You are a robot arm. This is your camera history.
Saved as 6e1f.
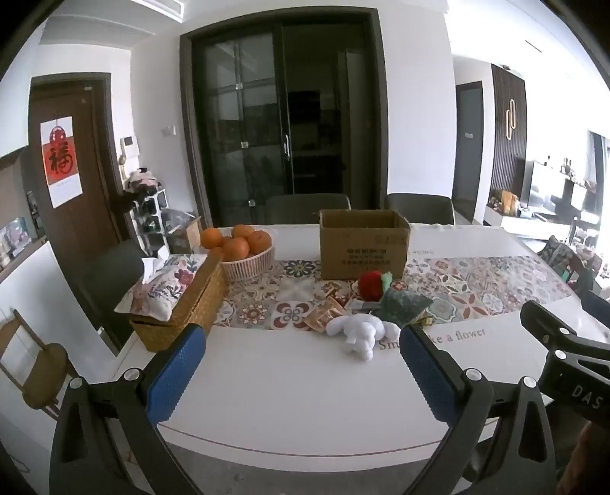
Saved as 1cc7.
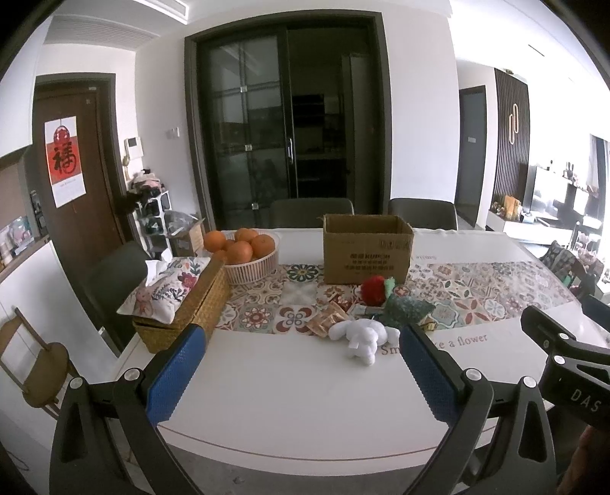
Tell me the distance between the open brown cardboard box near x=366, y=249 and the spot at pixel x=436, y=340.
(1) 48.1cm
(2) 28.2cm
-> (2)
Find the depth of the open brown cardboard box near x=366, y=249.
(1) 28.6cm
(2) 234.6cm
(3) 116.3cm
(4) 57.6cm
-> (4)
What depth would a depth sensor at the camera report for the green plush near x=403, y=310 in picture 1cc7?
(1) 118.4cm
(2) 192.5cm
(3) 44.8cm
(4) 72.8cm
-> (3)
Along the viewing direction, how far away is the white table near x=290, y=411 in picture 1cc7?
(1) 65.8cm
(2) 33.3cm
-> (2)
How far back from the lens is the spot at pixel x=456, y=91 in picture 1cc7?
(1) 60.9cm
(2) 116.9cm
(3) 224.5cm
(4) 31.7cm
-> (2)
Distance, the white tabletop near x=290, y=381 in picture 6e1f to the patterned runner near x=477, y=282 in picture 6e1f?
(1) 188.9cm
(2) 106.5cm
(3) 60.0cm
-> (3)
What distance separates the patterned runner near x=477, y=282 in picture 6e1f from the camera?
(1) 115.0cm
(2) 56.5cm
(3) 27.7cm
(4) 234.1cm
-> (2)
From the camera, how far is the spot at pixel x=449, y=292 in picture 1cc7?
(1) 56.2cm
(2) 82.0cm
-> (1)
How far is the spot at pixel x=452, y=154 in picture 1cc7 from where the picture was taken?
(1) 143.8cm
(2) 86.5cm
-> (1)
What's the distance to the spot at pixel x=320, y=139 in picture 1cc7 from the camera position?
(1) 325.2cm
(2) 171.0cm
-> (2)
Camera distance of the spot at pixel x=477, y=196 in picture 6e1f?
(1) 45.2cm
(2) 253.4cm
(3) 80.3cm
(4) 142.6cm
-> (2)
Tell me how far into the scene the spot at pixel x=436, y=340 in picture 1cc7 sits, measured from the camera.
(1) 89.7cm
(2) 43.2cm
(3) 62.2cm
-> (2)
